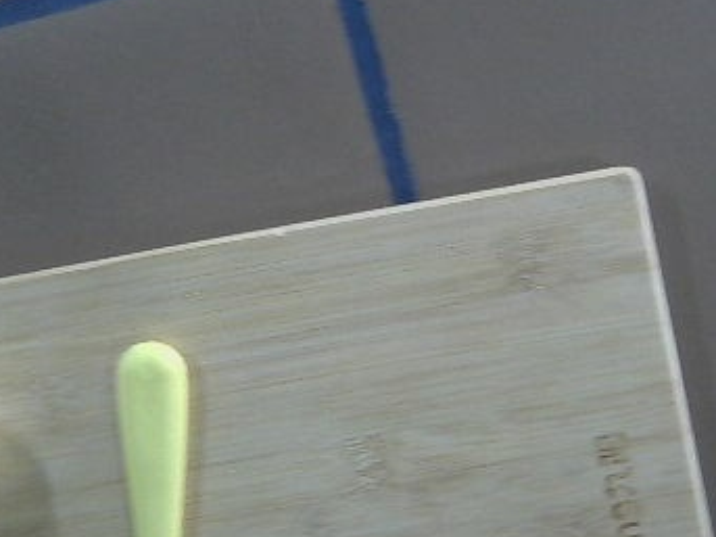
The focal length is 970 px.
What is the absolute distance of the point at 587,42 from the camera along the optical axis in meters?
0.328

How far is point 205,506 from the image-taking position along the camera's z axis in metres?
0.330

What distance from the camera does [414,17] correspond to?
33.1 cm

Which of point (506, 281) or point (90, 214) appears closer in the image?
point (506, 281)

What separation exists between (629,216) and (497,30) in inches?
3.06

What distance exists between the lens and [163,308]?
0.328 m

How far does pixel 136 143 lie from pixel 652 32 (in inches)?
7.14

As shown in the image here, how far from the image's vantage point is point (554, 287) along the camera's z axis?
31.7 cm

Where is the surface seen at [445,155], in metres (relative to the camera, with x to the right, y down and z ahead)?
(0.030, -0.039, 0.333)

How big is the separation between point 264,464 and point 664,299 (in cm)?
14.4

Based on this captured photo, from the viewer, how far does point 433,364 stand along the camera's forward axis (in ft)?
1.055

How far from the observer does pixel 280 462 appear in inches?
12.88

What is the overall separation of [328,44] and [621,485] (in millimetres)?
178

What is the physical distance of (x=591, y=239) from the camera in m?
0.315

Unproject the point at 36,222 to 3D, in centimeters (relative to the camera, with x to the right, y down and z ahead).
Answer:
(-11.3, -1.6, 34.4)

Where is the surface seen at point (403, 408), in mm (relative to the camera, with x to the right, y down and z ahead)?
(15, 46, 323)

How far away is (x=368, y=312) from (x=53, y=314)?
0.106 m

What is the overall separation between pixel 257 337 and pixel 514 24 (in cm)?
13.7

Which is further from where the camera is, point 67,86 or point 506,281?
point 67,86

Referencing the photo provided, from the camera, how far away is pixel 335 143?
1.102 ft

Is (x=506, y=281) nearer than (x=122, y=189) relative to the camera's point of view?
Yes
